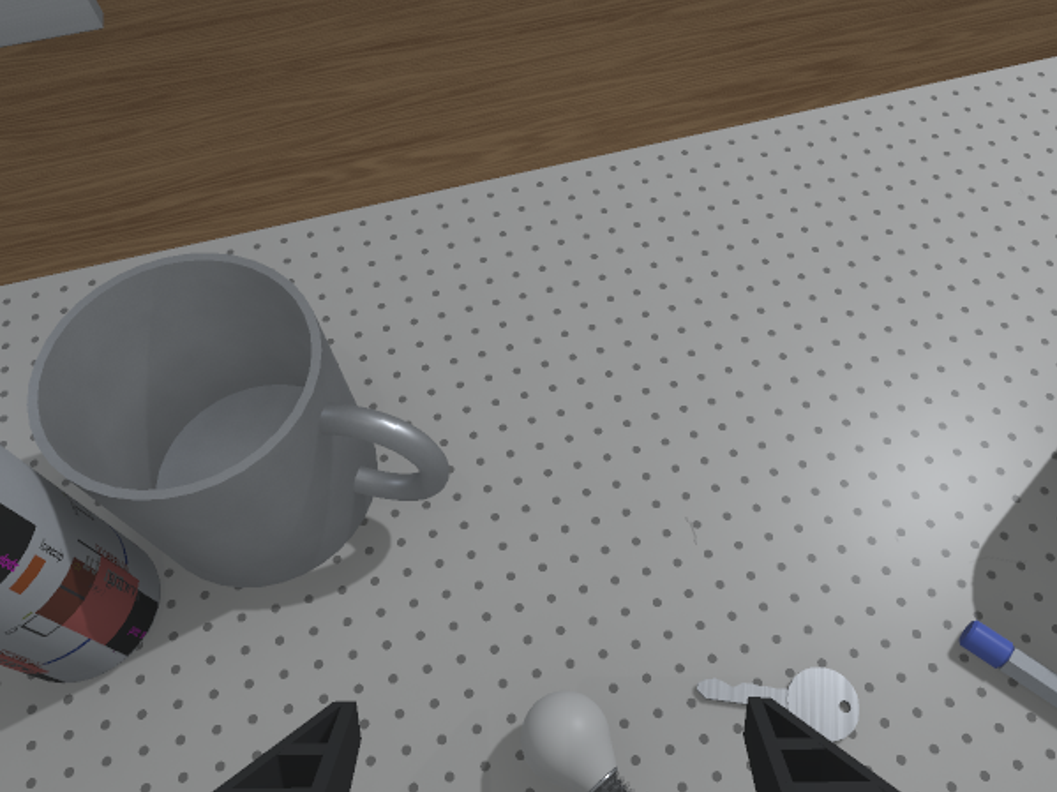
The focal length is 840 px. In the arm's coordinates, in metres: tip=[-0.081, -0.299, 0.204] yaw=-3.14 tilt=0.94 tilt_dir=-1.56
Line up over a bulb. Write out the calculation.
Bulb: at (577, 752)
Going straight down, the gripper lands at: (560, 780)
Offset right in the picture ≈ 0.005 m
Offset up in the picture ≈ 0.008 m
Picture right, in the arm's axes = (cos(yaw), sin(yaw)) = (cos(-3.14), sin(-3.14)) = (-1.000, -0.002)
Picture up, in the arm's axes = (-sin(yaw), cos(yaw)) = (0.002, -1.000)
Move = offset right · picture right + offset up · picture up = 0.005 · (-1.000, -0.002) + 0.008 · (0.002, -1.000) = (-0.005, -0.008) m
Target = tip + move = (-0.081, -0.299) + (-0.005, -0.008) = (-0.086, -0.307) m
Distance to move = √((-0.005)² + (-0.008)²) = 0.009 m
Already lined up (within 0.02 m)? 0.009 < 0.02, so yes
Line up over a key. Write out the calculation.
Key: at (802, 697)
Going straight down, the gripper lands at: (560, 780)
Offset right in the picture ≈ 0.082 m
Offset up in the picture ≈ 0.027 m
Picture right, in the arm's axes = (cos(yaw), sin(yaw)) = (cos(-3.14), sin(-3.14)) = (-1.000, -0.002)
Picture up, in the arm's axes = (-sin(yaw), cos(yaw)) = (0.002, -1.000)
Move = offset right · picture right + offset up · picture up = 0.082 · (-1.000, -0.002) + 0.027 · (0.002, -1.000) = (-0.082, -0.027) m
Target = tip + move = (-0.081, -0.299) + (-0.082, -0.027) = (-0.163, -0.326) m
Distance to move = √((-0.082)² + (-0.027)²) = 0.086 m
Already lined up (within 0.02 m)? 0.086 ≥ 0.02, so no
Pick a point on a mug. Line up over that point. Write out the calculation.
Mug: at (203, 403)
Going straight down, the gripper lands at: (560, 780)
Offset right in the picture ≈ -0.141 m
Offset up in the picture ≈ 0.142 m
Picture right, in the arm's axes = (cos(yaw), sin(yaw)) = (cos(-3.14), sin(-3.14)) = (-1.000, -0.002)
Picture up, in the arm's axes = (-sin(yaw), cos(yaw)) = (0.002, -1.000)
Move = offset right · picture right + offset up · picture up = -0.141 · (-1.000, -0.002) + 0.142 · (0.002, -1.000) = (0.141, -0.142) m
Target = tip + move = (-0.081, -0.299) + (0.141, -0.142) = (0.060, -0.441) m
Distance to move = √(0.141² + (-0.142)²) = 0.200 m
Already lined up (within 0.02 m)? 0.200 ≥ 0.02, so no
